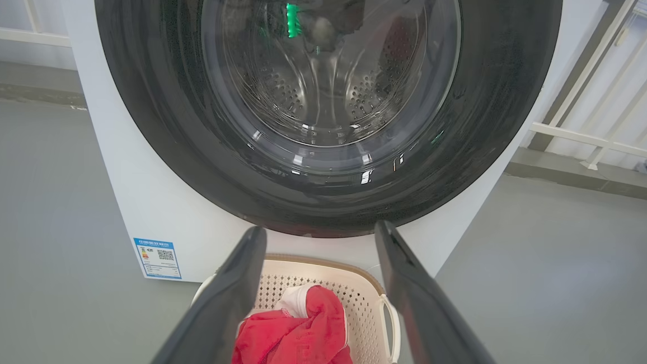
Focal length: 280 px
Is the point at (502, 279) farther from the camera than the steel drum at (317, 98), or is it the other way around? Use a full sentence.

Of the two, the point at (502, 279) and the steel drum at (317, 98), the farther is the point at (502, 279).

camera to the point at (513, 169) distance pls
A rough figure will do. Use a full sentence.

The camera sees the point at (513, 169) at a depth of 122 cm.

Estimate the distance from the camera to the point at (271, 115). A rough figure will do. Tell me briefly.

The camera depth at the point at (271, 115) is 36 cm.

